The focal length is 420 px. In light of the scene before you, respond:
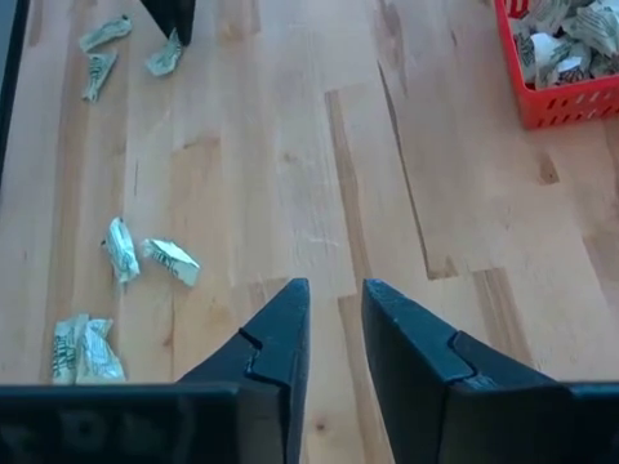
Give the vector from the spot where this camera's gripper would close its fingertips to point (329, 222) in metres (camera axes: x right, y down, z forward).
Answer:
(0.004, -0.025, 0.174)

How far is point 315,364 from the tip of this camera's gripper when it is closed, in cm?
16.0

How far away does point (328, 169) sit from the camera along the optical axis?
29.6 cm

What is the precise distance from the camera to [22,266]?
1.142ft

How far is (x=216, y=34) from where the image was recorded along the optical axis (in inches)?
14.56

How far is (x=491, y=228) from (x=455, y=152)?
0.183 ft

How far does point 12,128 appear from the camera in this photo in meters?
0.409

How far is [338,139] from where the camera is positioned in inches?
11.85

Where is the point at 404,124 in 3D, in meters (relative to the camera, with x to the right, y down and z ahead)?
(0.065, -0.074, 0.290)

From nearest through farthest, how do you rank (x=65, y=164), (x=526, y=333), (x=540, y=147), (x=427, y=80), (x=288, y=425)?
(x=288, y=425) → (x=526, y=333) → (x=540, y=147) → (x=427, y=80) → (x=65, y=164)

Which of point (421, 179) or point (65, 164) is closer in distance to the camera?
point (421, 179)

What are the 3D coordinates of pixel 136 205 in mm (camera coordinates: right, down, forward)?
(-139, -21, 334)

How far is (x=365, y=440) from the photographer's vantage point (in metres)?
0.235

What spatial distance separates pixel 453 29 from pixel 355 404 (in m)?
0.265

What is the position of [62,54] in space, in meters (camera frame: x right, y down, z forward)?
(-0.254, -0.182, 0.424)

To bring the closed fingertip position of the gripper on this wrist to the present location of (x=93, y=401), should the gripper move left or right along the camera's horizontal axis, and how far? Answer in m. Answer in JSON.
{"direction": "left", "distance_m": 0.027}

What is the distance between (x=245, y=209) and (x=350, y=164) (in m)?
0.081

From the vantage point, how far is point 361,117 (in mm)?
301

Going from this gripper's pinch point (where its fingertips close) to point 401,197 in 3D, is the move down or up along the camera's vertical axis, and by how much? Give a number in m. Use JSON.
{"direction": "up", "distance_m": 0.040}

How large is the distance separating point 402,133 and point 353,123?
36 mm

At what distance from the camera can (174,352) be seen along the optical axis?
28.5cm

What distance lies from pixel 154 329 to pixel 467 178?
23.5 cm

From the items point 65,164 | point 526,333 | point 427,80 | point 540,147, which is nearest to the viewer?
point 526,333

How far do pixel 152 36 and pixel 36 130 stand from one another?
0.473ft

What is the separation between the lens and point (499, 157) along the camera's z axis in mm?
264

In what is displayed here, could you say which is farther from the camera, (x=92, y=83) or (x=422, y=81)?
(x=92, y=83)

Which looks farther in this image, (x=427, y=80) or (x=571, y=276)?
(x=427, y=80)
